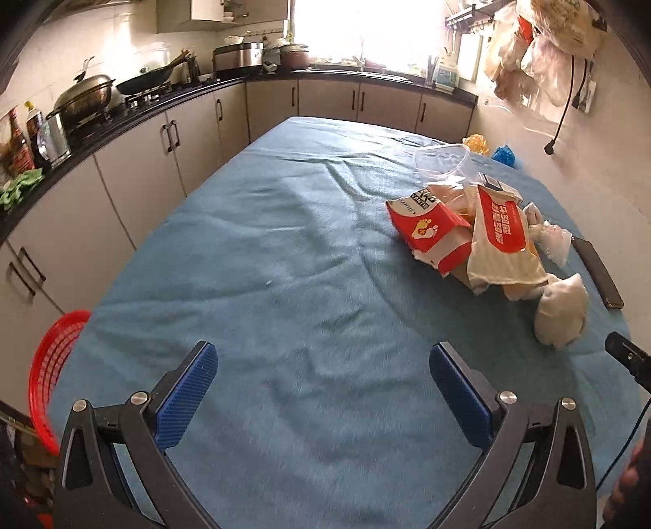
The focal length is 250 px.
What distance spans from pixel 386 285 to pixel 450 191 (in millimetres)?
142

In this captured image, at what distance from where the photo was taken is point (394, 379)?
0.15m

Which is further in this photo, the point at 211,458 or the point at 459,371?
the point at 211,458

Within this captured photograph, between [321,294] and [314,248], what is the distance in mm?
50

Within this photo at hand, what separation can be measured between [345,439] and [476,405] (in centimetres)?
8.6

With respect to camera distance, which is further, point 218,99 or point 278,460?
point 218,99

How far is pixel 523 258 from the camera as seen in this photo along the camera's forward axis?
14.4cm

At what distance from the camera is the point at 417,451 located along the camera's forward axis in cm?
11.5

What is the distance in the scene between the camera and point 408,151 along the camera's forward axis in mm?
416

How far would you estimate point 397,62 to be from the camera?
4.401 feet

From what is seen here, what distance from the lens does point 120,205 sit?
643mm

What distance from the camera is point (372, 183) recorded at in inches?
12.24

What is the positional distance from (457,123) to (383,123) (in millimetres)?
462

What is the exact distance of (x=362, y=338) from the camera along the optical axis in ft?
0.55

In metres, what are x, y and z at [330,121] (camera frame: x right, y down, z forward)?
(0.014, -0.355, 0.518)

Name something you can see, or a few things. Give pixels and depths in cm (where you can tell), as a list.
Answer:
- kitchen cabinets (195, 134): 96.3 cm
- blue tablecloth (285, 252): 21.7 cm
- red plastic basket (49, 366)
- clear plastic cup (444, 161)

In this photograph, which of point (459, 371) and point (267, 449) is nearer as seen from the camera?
point (459, 371)

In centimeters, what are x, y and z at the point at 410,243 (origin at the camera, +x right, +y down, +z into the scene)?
(7.8, -2.5, 21.5)
